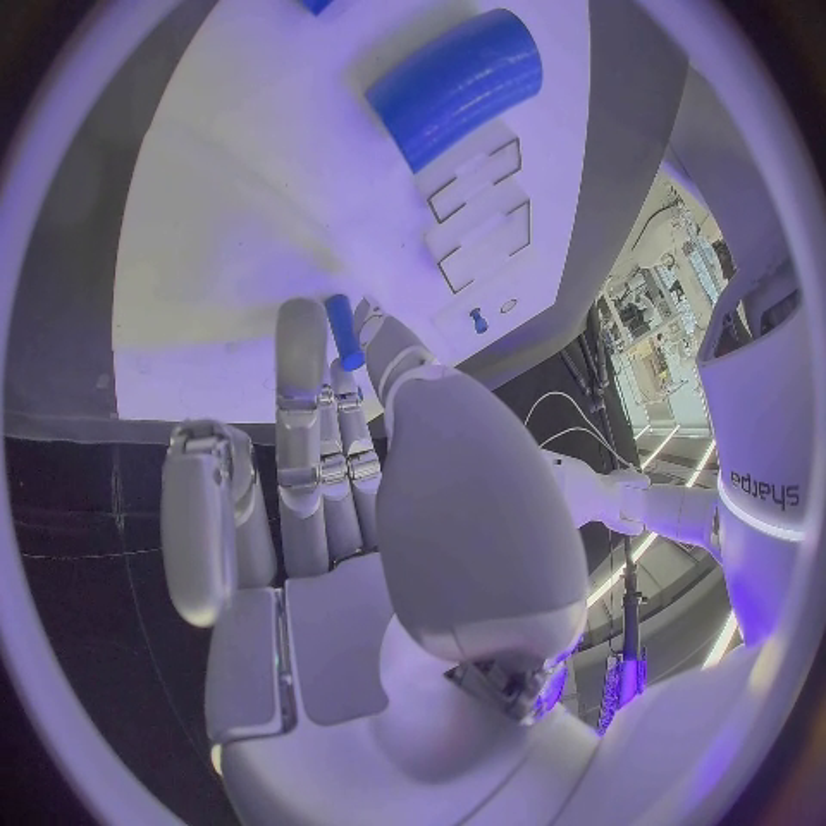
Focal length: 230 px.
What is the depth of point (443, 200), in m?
0.10
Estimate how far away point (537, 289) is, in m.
0.24
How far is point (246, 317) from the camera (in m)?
0.13
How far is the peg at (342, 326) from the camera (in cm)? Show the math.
Physical span ≈ 4.2 cm
Opposite edges: (334, 295), (355, 369)
Apparent span = √((355 − 334)² + (369 − 295)²) = 77 px
Depth = focal length × physical span ÷ apparent span = 230 × 4.2 ÷ 77 = 12.5 cm
